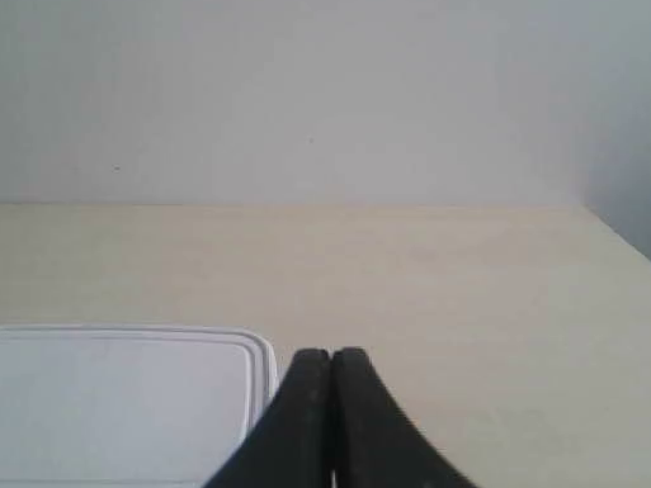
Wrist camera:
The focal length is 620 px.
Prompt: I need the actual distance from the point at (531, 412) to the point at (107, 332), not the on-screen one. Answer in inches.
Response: 11 in

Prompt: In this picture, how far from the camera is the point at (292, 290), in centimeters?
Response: 56 cm

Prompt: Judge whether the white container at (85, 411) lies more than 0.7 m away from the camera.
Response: No

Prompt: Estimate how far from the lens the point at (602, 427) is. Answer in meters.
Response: 0.43 m

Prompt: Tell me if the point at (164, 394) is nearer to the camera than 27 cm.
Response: No

